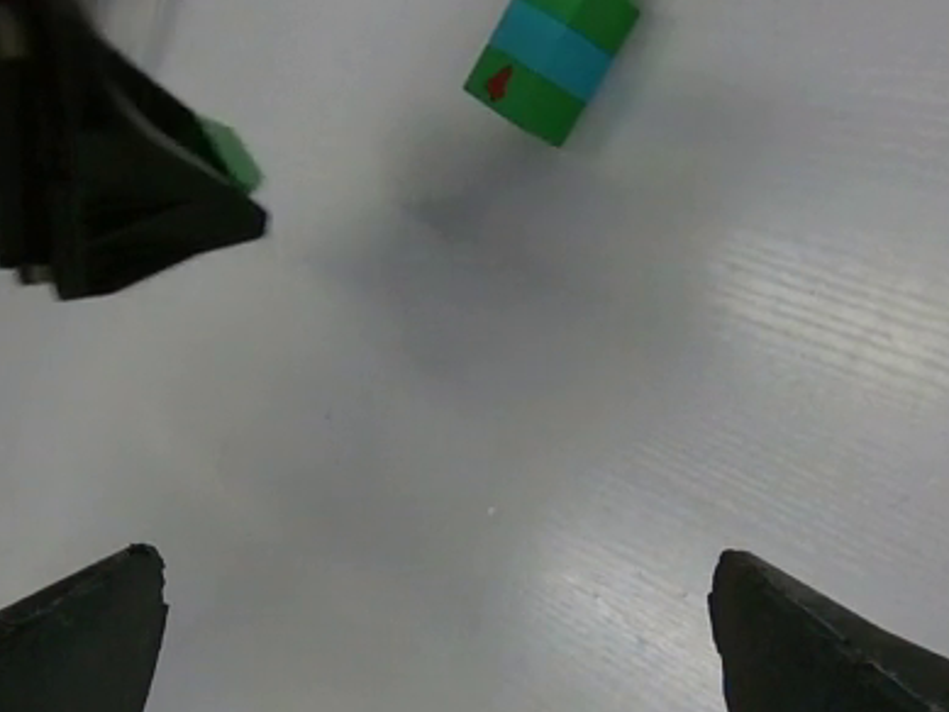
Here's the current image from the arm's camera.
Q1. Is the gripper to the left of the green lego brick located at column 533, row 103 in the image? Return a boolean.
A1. True

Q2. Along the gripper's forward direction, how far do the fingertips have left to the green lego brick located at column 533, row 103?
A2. 242 mm

